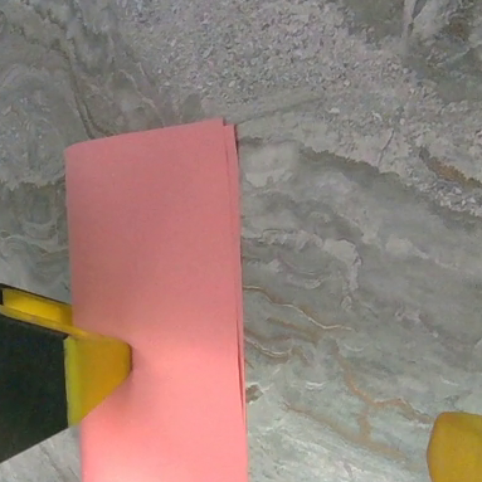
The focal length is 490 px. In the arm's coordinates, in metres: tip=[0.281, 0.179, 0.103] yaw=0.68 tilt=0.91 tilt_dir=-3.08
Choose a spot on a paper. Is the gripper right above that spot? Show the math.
Paper: pixel (157, 330)
Going straight down, the gripper lands at: (392, 370)
Error right in the picture ~ -0.097 m
Error up in the picture ~ 0.007 m
Picture right, in the arm's axes = (cos(yaw), sin(yaw)) = (cos(0.68), sin(0.68)) = (0.778, 0.629)
Picture up, in the arm's axes = (-sin(yaw), cos(yaw)) = (-0.629, 0.778)
Move = error right * picture right + error up * picture up = -0.097 * (0.778, 0.629) + 0.007 * (-0.629, 0.778) = (-0.080, -0.056) m
Target = tip + move = (0.281, 0.179) + (-0.080, -0.056) = (0.201, 0.123) m
Distance to move = sqrt((-0.080)**2 + (-0.056)**2) = 0.098 m
Lined up (within 0.02 m)? 0.098 >= 0.02, so no
